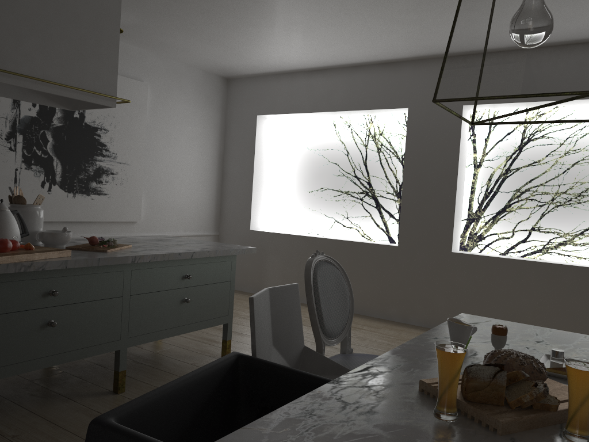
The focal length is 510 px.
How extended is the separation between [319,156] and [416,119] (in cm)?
134

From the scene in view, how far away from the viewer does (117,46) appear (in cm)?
275

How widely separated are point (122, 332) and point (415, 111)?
3.19 meters

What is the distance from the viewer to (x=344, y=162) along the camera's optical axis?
5.45m

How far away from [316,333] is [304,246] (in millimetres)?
3178

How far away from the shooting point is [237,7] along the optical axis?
359cm

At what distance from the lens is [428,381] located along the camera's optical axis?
128 cm

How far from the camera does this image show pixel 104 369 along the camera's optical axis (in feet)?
9.67

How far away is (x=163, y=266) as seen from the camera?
278 cm

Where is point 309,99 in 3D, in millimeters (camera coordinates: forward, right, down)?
(5216, 150, -1238)

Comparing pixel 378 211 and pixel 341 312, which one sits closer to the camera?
pixel 341 312

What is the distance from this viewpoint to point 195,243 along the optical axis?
3298mm

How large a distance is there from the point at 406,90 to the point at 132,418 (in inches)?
163

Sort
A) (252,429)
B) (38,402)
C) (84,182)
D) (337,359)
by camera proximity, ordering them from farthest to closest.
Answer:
(84,182)
(38,402)
(337,359)
(252,429)

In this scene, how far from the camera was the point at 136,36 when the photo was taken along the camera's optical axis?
4430 mm

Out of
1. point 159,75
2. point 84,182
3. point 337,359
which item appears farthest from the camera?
point 159,75

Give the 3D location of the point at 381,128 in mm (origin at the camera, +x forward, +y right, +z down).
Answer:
(5213, 885, -943)

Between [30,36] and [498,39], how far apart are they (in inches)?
85.6

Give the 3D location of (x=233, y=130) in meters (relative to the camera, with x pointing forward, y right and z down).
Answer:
(5.77, -0.69, -1.02)

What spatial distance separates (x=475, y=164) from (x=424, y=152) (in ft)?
1.77

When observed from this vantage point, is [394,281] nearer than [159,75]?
Yes

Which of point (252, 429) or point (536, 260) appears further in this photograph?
point (536, 260)

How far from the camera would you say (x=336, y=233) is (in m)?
5.50
